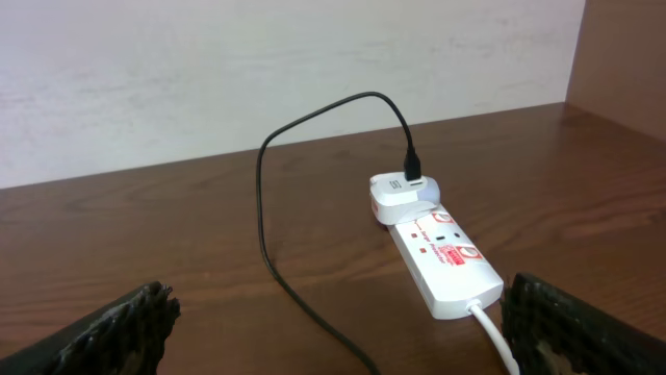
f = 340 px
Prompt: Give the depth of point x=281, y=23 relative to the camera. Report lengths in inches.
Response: about 20.1 in

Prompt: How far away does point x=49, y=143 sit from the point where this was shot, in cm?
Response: about 54.6 cm

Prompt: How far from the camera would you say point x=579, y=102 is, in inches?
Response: about 24.6 in

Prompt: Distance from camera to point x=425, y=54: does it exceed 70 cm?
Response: no

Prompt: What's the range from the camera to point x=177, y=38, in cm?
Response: about 49.9 cm

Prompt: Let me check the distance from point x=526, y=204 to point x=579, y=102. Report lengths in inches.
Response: about 14.7 in

